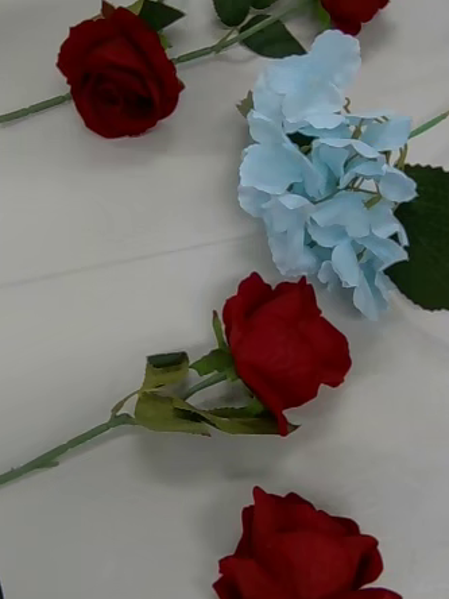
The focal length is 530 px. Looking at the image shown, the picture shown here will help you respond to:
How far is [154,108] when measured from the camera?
39.1 cm

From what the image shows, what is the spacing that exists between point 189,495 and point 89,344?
0.395 feet

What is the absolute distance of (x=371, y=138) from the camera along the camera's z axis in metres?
0.266

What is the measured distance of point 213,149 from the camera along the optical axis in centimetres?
40.9

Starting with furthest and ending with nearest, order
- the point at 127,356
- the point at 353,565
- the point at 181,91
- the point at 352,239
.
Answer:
the point at 181,91 → the point at 127,356 → the point at 352,239 → the point at 353,565

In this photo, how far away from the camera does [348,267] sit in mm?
302

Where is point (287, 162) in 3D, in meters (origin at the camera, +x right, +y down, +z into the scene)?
(0.035, -0.076, 0.295)

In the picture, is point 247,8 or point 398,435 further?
point 247,8

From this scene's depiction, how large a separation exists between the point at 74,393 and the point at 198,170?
7.33 inches

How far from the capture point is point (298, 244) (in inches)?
12.04

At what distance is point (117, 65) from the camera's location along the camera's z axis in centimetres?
36.7

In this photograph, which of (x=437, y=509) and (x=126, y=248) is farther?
(x=126, y=248)

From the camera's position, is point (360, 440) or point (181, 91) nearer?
point (360, 440)

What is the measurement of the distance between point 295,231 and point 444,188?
8.4cm

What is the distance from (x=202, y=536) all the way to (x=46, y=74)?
0.387 m

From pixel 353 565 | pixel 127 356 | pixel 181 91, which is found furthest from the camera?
pixel 181 91

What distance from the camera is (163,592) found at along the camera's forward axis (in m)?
0.301

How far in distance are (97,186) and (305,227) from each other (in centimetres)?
18.5

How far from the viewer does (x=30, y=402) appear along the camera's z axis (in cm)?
34.9

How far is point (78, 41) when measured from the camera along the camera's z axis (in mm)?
375

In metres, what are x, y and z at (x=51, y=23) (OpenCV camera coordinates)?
(-0.154, -0.247, 0.476)

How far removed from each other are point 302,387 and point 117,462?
0.422 ft

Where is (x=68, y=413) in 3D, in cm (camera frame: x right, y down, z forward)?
(-10.2, 7.5, 34.5)
